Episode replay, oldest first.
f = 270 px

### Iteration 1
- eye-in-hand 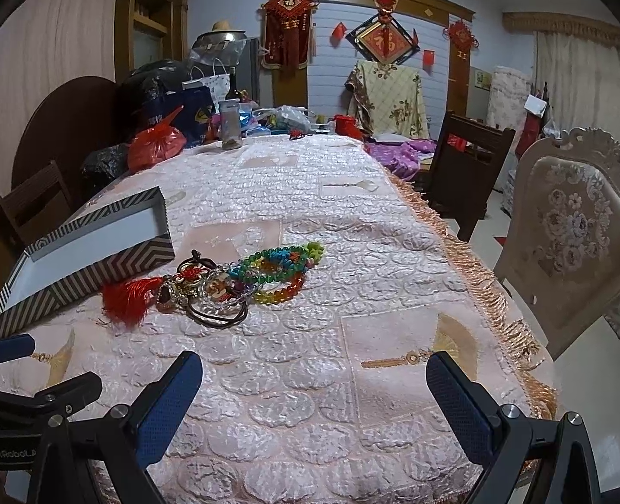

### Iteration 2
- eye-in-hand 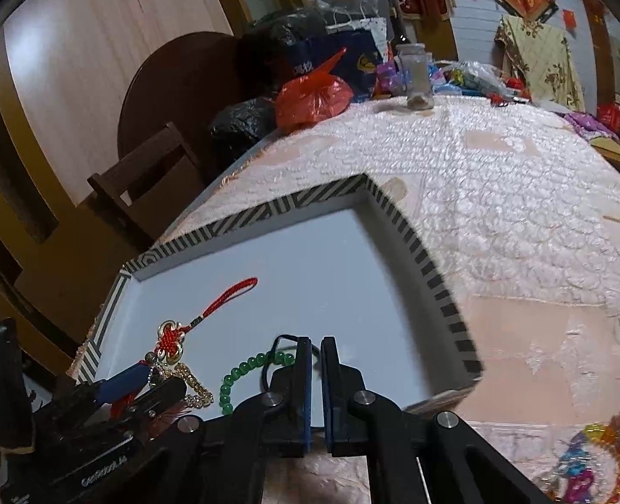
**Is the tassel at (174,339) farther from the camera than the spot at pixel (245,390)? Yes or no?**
yes

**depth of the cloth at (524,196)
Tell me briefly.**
Estimated at 9.2 inches.

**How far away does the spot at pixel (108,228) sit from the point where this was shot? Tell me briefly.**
About 24.1 inches.

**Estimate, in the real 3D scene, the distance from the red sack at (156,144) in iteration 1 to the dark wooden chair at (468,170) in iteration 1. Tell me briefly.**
Just about 43.9 inches.

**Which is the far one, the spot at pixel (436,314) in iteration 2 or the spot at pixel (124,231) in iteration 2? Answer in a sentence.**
The farther one is the spot at pixel (124,231) in iteration 2.

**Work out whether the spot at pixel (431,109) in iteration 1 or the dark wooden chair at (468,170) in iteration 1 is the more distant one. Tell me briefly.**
The spot at pixel (431,109) in iteration 1, I'd say.

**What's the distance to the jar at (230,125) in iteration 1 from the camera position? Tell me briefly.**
32.7 inches or so.

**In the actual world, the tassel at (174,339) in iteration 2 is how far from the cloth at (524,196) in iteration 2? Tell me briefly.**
16.1 inches

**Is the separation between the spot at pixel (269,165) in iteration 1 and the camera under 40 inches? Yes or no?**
yes

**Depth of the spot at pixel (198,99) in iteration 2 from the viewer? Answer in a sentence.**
The depth is 40.3 inches.

